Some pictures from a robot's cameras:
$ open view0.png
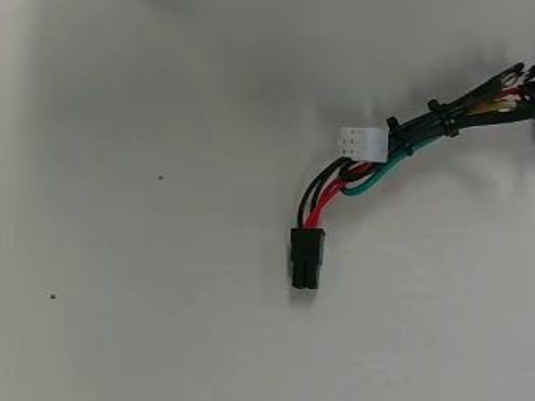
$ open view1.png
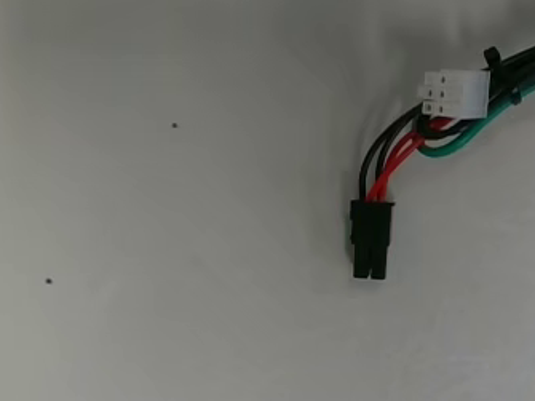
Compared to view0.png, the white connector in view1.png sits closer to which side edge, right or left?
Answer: right
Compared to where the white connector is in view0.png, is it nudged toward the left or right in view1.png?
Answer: right
